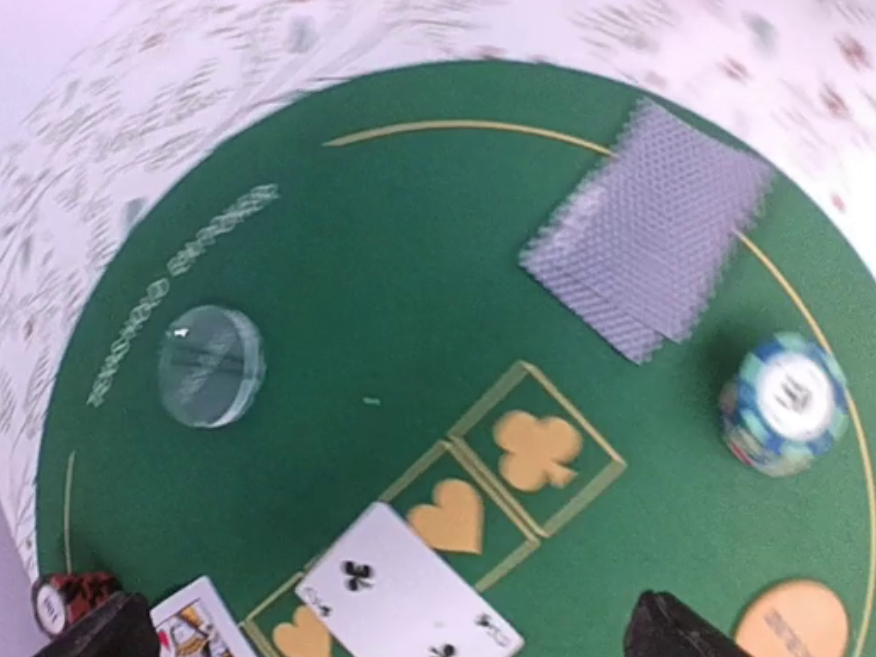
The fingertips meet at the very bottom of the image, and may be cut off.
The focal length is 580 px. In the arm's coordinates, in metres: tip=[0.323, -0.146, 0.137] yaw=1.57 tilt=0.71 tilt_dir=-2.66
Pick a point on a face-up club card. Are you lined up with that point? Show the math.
Face-up club card: pixel (430, 639)
Where the gripper would land if lowered vertically: (517, 524)
Offset right in the picture ≈ -0.035 m
Offset up in the picture ≈ -0.051 m
Picture right, in the arm's axes = (cos(yaw), sin(yaw)) = (cos(1.57), sin(1.57)) = (0.001, 1.000)
Picture up, in the arm's axes = (-sin(yaw), cos(yaw)) = (-1.000, 0.001)
Move = offset right · picture right + offset up · picture up = -0.035 · (0.001, 1.000) + (-0.051) · (-1.000, 0.001) = (0.051, -0.035) m
New position = tip + move = (0.323, -0.146) + (0.051, -0.035) = (0.374, -0.181) m
Distance to move = √(0.051² + (-0.035)²) = 0.062 m
Lined up (within 0.02 m)? 0.062 ≥ 0.02, so no
